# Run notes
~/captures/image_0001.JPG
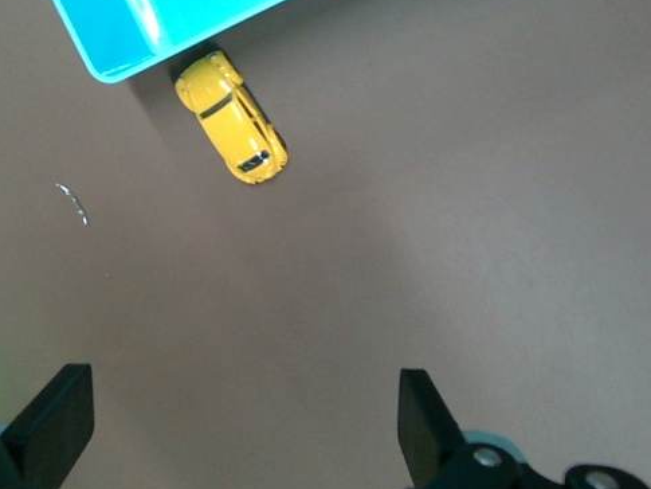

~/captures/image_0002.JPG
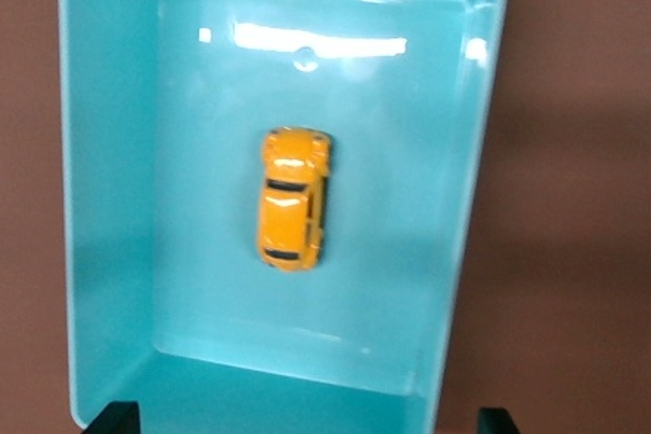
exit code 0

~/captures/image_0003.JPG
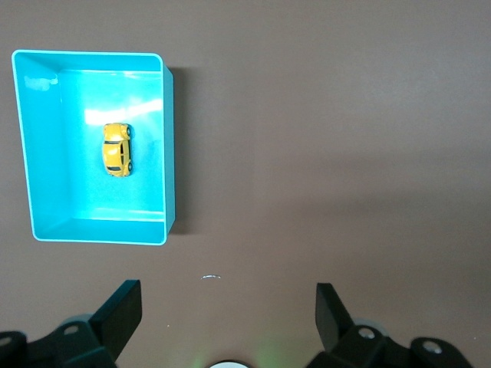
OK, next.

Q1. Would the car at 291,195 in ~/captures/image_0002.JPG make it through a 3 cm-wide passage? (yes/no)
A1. no

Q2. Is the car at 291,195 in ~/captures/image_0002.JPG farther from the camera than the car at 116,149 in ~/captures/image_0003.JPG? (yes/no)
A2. no

